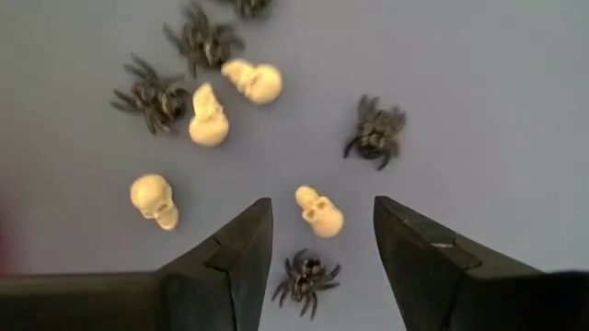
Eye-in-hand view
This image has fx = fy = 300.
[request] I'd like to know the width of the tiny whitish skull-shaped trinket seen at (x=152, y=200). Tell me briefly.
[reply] About 0.6 inches across.
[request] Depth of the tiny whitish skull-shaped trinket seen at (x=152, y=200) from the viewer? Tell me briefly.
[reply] About 4.8 inches.
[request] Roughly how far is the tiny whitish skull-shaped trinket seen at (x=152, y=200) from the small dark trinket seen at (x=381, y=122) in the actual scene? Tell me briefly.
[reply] Looks like 4.2 inches.
